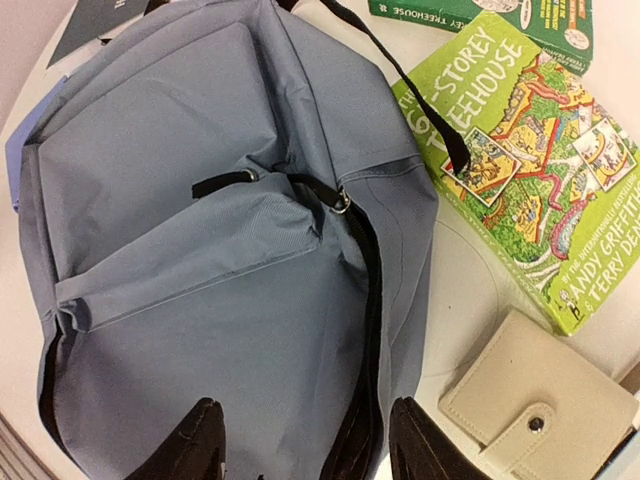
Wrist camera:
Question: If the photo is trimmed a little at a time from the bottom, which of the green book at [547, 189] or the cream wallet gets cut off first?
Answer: the cream wallet

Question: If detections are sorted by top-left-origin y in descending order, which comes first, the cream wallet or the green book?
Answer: the cream wallet

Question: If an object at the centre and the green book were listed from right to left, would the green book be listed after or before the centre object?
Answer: before

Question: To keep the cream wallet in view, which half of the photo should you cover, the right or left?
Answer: left

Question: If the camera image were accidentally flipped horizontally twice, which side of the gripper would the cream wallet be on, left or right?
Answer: right

